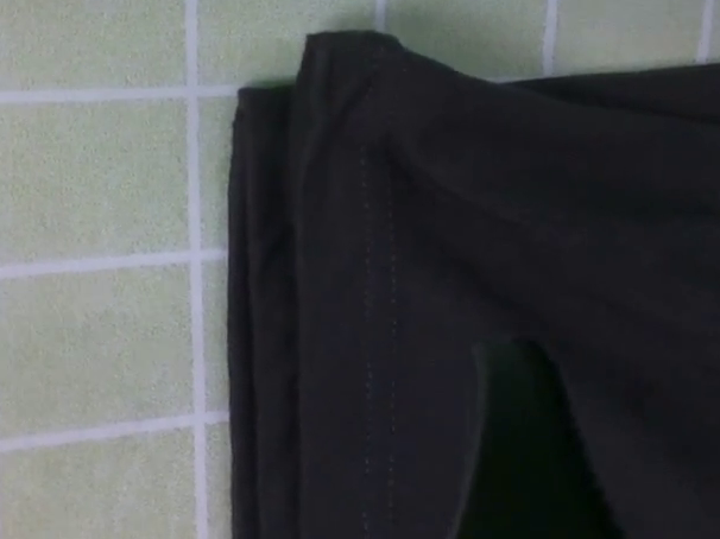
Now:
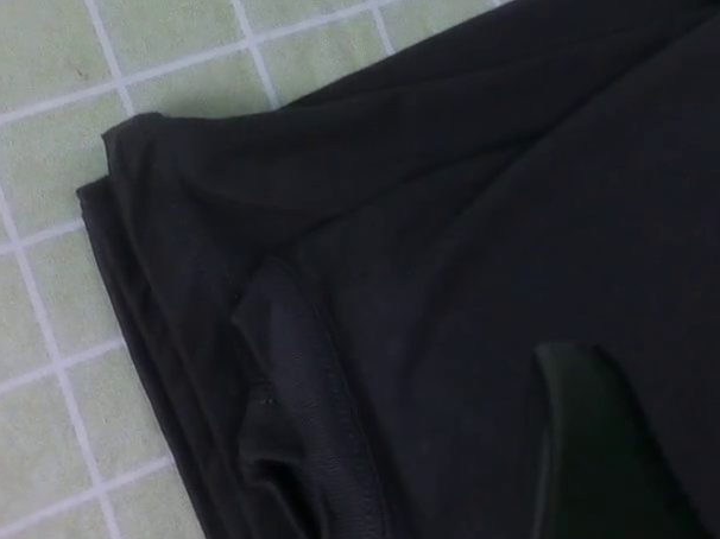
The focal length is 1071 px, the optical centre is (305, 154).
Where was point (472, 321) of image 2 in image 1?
out of view
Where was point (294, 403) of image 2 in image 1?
out of view
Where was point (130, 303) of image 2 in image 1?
out of view
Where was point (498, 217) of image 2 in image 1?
out of view
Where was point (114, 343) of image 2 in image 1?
out of view
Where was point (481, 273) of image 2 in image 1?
out of view
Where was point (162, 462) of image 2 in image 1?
out of view
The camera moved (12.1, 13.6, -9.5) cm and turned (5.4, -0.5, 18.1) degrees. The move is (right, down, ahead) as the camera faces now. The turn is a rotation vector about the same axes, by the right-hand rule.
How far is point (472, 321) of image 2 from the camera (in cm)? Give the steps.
Same point in image 1: out of view, so can't triangulate
Depth by eye ≈ 34.1 cm
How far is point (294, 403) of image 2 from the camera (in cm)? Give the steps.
Same point in image 1: out of view, so can't triangulate
Depth by eye ≈ 31.5 cm
